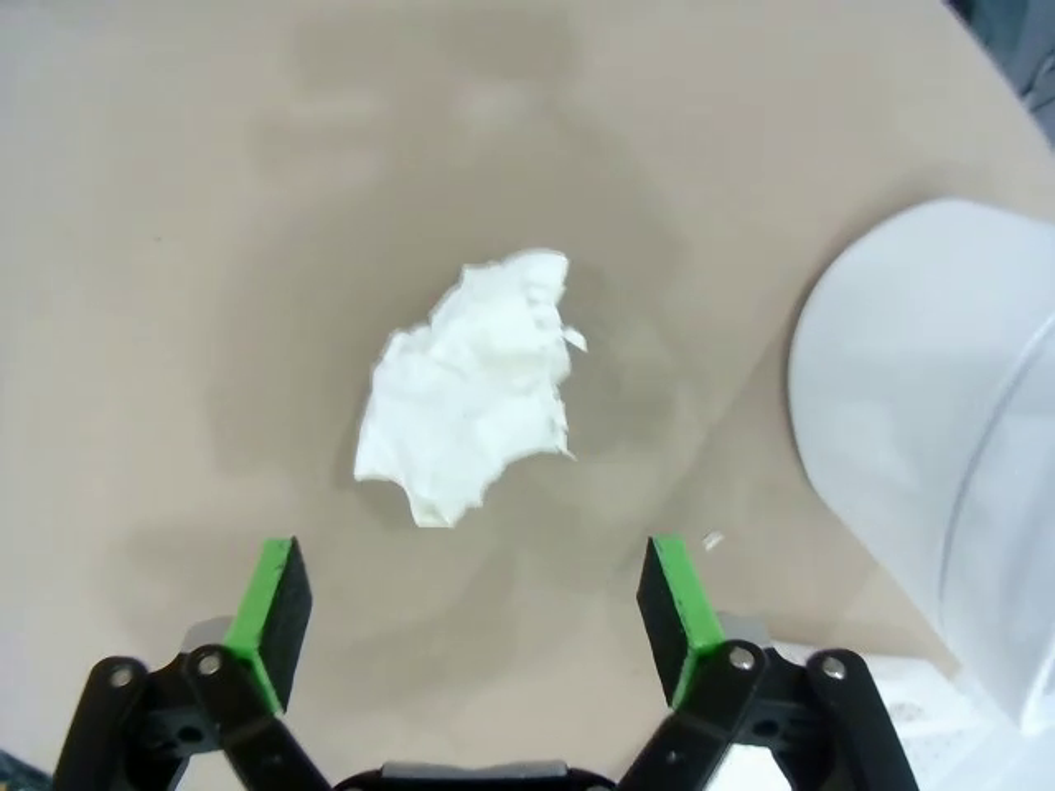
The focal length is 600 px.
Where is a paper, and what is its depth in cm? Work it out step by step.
Location: (464, 402)
Endpoints: (375, 371), (561, 400)
Apparent span = √((561 − 375)² + (400 − 371)²) = 188 px
Real span ≈ 5.3 cm
Depth = focal length × real span / apparent span = 600 × 5.3 / 188 = 16.9 cm
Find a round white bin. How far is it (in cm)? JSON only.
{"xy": [920, 369], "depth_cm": 13.9}
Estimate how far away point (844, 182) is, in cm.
17.7
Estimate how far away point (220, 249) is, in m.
0.156
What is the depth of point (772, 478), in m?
0.225
